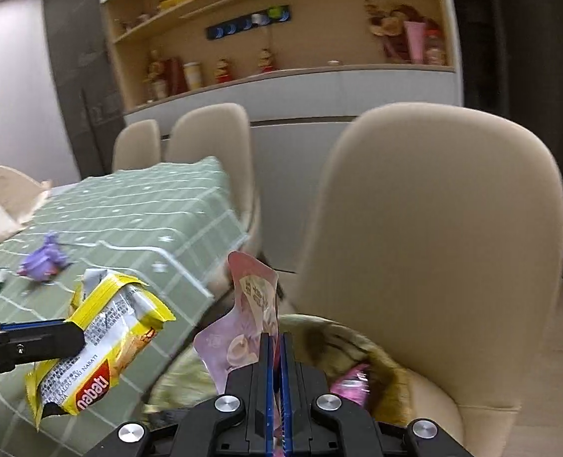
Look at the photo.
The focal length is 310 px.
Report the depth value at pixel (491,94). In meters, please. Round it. 1.28 m
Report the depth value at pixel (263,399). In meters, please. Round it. 0.08 m
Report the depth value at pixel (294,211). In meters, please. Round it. 1.37 m
